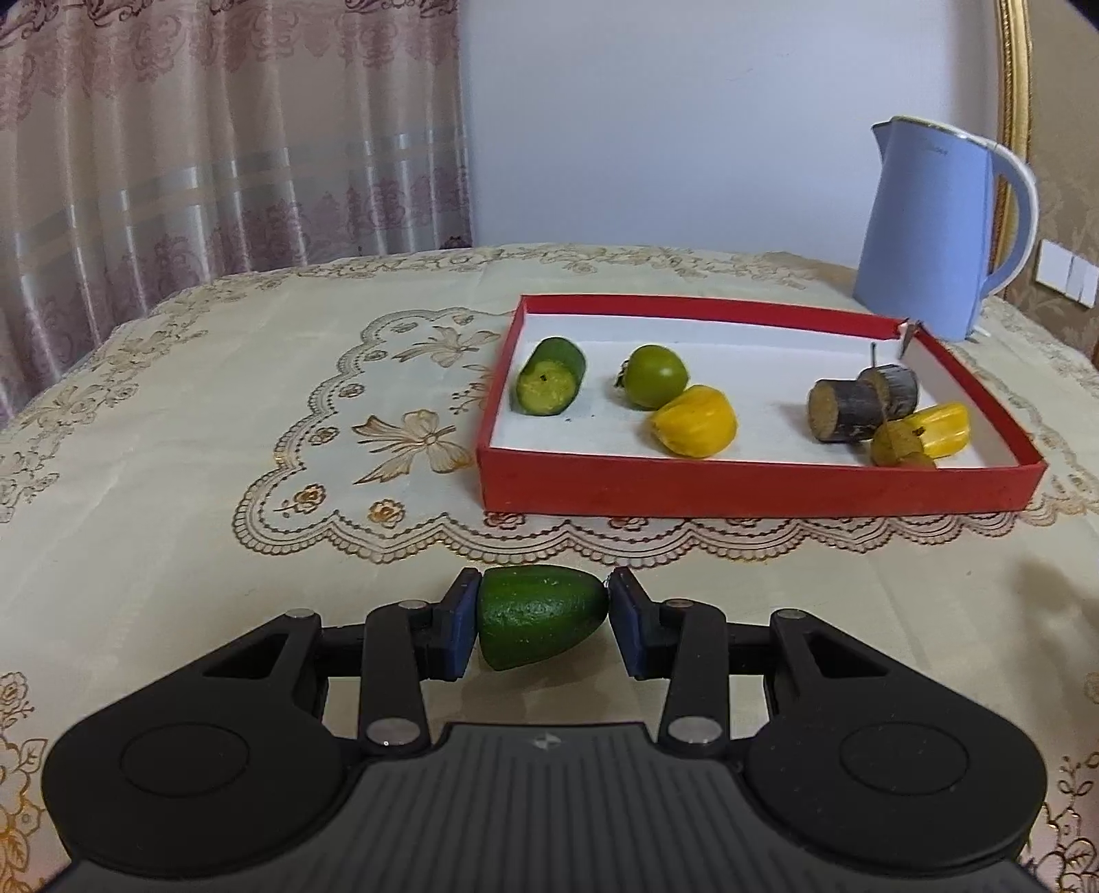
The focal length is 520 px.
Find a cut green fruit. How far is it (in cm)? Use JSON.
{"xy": [536, 612], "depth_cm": 12.6}
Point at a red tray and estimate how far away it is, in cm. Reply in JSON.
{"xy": [585, 460], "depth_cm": 19.6}
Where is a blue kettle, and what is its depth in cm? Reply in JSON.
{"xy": [928, 233], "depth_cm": 37.1}
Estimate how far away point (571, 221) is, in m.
1.173
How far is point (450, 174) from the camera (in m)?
1.172
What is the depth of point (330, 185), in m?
0.860
